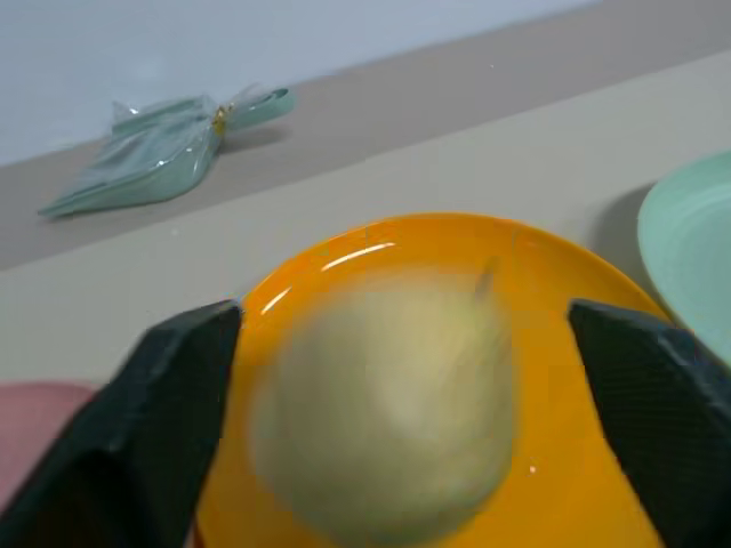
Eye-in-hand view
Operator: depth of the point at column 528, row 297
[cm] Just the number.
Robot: 21.4
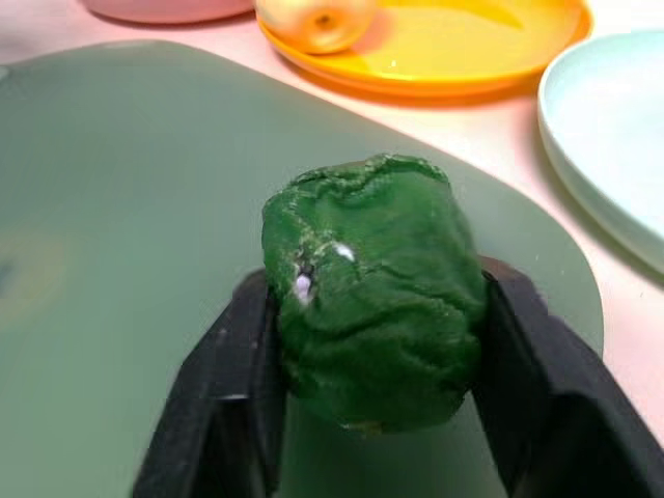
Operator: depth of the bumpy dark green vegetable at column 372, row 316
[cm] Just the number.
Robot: 6.3
